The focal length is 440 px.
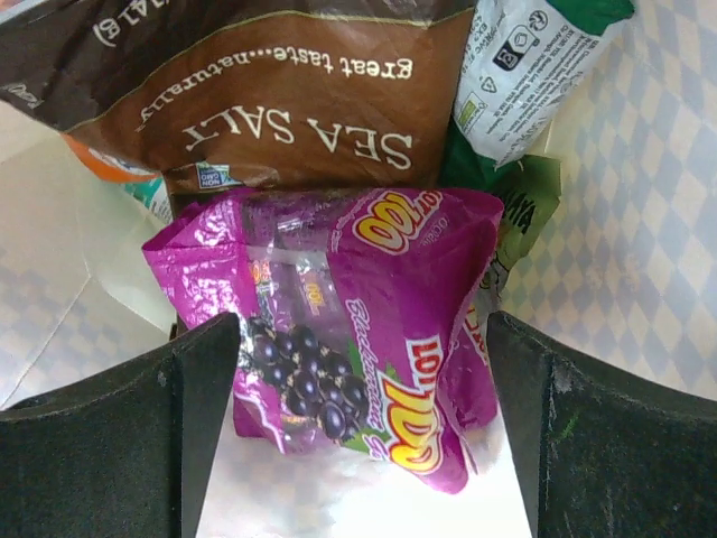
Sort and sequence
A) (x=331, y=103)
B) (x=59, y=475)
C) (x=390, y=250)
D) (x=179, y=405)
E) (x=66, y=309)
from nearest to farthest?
(x=59, y=475), (x=179, y=405), (x=390, y=250), (x=331, y=103), (x=66, y=309)

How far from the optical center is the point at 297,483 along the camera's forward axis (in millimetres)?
221

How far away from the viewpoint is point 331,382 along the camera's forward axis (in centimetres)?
17.6

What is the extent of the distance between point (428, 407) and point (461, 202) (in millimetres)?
74

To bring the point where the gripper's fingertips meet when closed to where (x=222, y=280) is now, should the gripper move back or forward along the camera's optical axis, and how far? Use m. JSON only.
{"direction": "forward", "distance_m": 0.033}

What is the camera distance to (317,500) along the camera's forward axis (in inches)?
8.52

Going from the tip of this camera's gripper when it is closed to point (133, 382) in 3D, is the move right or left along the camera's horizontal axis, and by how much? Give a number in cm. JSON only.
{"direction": "left", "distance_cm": 4.5}

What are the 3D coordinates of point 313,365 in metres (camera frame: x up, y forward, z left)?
(-0.037, 0.178, 0.021)

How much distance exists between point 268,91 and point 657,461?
0.17 metres

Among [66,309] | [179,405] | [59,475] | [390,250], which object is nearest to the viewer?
[59,475]

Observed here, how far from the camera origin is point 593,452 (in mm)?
81

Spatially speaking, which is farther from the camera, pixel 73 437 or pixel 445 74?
pixel 445 74

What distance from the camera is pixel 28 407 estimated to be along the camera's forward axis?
0.07 m

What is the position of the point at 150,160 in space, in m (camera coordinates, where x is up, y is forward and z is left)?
(0.050, 0.190, 0.094)

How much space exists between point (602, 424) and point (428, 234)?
8.3cm

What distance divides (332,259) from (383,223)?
21mm

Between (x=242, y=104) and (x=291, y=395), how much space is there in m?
0.12

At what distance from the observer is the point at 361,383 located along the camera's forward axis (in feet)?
0.55

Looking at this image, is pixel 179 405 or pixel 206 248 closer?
pixel 179 405

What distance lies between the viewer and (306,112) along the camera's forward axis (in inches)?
6.88

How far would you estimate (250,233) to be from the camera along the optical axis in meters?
0.17

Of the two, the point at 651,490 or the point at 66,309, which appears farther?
the point at 66,309

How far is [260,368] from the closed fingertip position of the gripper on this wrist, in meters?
0.06

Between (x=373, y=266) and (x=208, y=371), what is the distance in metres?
0.06

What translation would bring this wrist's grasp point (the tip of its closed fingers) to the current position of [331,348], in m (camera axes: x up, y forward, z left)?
(-0.012, 0.020, 0.012)

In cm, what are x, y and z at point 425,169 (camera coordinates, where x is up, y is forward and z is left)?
(4.5, 19.0, -2.6)

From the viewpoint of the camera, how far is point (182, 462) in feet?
0.34
